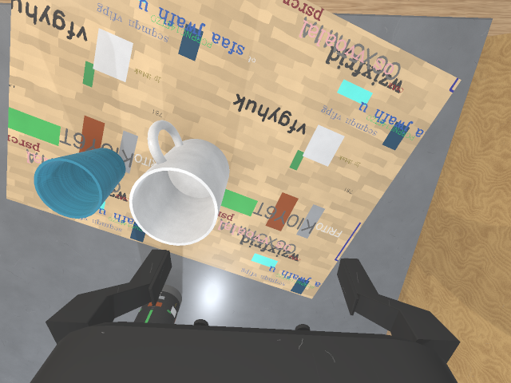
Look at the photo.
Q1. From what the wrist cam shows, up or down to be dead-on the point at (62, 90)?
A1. In the wrist camera image, pointing straight at the point at (62, 90) requires the gripper to move up.

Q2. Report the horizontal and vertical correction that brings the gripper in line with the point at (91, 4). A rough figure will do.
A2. Before approaching the point at (91, 4), the arm must first move 19 cm left and 15 cm up.

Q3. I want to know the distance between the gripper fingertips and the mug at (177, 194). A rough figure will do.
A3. The separation between the fingertips and the mug at (177, 194) measures 25 cm.

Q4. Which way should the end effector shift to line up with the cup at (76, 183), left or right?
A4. To reach the cup at (76, 183), the hand has to go left.

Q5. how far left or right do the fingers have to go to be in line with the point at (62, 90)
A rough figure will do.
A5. The side-to-side move that centers the gripper on the point at (62, 90) is 24 cm left.

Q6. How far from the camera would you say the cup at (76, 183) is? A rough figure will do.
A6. Judging by eye, the cup at (76, 183) is 34 cm from the camera.

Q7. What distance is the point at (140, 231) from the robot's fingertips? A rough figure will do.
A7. The straight-line distance between the gripper tips and the point at (140, 231) is 32 cm.

